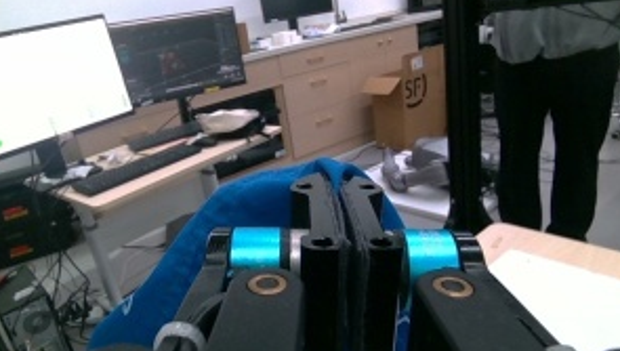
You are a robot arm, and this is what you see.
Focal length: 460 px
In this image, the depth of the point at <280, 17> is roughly 3289 millimeters.
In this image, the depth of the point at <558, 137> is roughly 1668 millimeters.
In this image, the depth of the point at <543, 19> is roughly 1392 millimeters.
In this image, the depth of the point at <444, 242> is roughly 89 millimeters.
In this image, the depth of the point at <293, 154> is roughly 3176 millimeters.
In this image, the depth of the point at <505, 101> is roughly 1685 millimeters.
